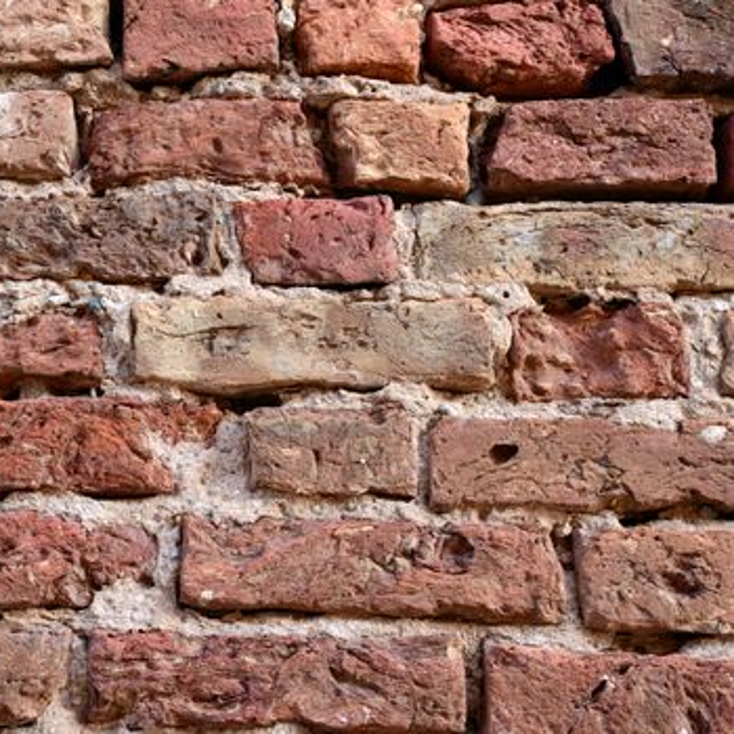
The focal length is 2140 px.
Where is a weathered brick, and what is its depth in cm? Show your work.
Pixel: (372, 571)
Endpoints: (183, 563), (560, 579)
Apparent size = sqrt((560 - 183)**2 + (579 - 563)**2) = 377 px
True size ~ 25.0 cm
Depth = focal length * true size / apparent size = 2140 * 25.0 / 377 = 141.9 cm
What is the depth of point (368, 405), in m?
1.452
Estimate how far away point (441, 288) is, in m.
1.477
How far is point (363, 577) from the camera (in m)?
1.416
